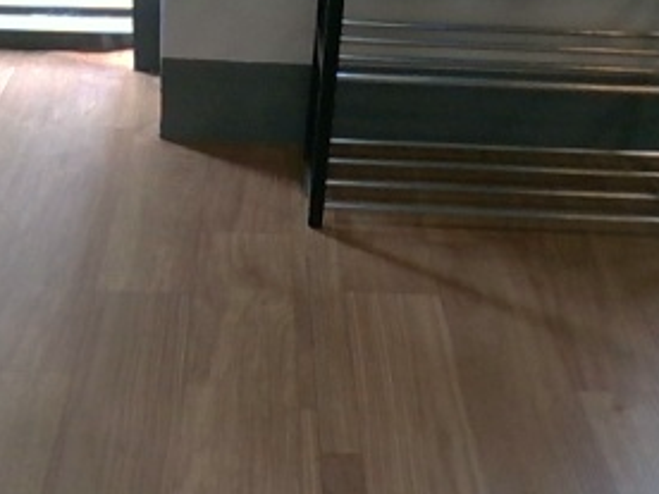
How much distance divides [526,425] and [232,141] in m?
0.619

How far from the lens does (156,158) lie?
120.6 centimetres

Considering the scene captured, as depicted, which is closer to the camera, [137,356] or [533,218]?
[137,356]

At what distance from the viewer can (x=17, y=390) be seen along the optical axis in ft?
2.664

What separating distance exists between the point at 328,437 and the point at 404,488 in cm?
7.8

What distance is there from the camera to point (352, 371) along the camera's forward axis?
2.840ft

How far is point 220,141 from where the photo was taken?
1.269m

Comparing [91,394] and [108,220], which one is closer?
[91,394]

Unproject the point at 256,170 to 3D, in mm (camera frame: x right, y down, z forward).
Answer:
(-93, -95, 1192)

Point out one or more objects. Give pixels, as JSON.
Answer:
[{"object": "shoe rack", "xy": [543, 56]}]

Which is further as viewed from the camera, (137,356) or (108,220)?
(108,220)

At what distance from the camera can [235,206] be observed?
3.655 feet

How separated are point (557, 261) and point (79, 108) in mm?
694

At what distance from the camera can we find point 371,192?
116.0 cm

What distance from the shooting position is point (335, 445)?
0.783 m

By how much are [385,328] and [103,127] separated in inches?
22.08

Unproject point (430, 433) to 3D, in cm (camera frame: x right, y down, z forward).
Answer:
(8.3, 15.6, 80.5)

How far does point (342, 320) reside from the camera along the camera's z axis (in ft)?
3.068
